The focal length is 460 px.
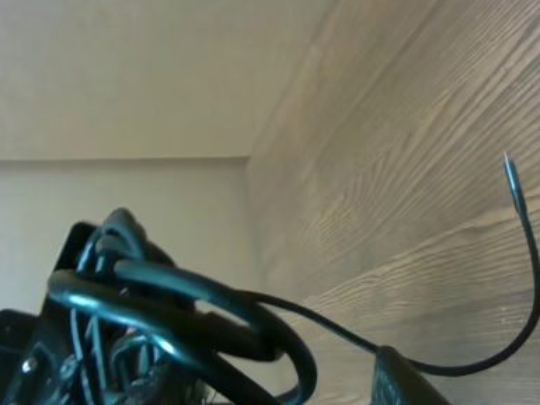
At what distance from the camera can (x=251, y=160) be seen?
109.3 centimetres

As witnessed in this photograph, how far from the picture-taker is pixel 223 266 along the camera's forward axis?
106.9 cm

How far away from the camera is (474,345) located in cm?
42.8

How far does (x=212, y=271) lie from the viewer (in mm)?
1061

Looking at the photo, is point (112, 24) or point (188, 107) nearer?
point (112, 24)

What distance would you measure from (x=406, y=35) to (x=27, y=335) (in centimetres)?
45.1

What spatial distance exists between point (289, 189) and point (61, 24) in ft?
1.501

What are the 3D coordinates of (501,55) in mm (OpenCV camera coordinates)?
(196, -124, 372)

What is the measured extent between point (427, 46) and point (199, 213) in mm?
744

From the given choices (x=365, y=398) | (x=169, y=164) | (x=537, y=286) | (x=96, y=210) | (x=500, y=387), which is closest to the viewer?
(x=537, y=286)

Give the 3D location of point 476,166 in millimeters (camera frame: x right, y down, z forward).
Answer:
(190, -34, 409)

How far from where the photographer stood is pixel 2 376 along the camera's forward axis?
0.249 metres

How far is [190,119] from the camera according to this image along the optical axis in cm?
92.8

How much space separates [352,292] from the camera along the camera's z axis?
65.6 centimetres

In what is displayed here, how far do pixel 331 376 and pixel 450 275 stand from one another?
37.1 cm

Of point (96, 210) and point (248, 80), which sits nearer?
point (248, 80)

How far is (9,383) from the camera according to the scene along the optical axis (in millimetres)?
249

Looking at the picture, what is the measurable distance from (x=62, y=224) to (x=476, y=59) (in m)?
0.919

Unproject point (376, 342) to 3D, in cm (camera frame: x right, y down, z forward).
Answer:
(14.3, 18.7, 60.1)

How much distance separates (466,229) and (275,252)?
1.892 feet

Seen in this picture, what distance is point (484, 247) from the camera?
40.7 cm

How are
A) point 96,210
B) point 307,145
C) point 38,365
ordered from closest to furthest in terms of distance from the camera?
1. point 38,365
2. point 307,145
3. point 96,210

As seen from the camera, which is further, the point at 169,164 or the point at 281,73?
the point at 169,164
